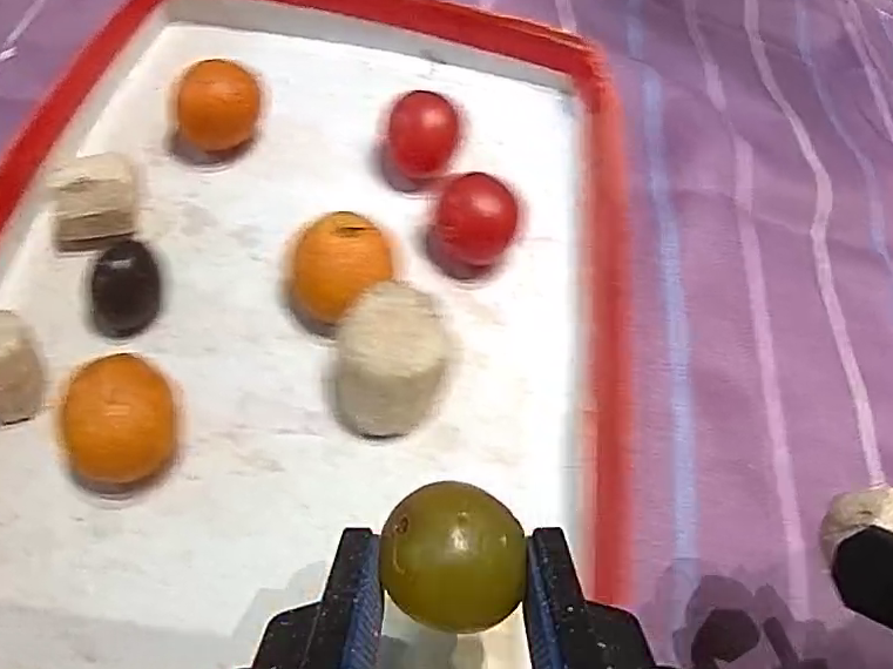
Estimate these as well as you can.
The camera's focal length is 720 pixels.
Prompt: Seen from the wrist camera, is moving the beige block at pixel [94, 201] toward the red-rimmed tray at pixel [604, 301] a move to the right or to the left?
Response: Right.

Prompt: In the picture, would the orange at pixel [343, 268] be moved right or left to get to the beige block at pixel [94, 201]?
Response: Left.

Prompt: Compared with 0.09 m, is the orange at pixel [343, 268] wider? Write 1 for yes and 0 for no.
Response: 0

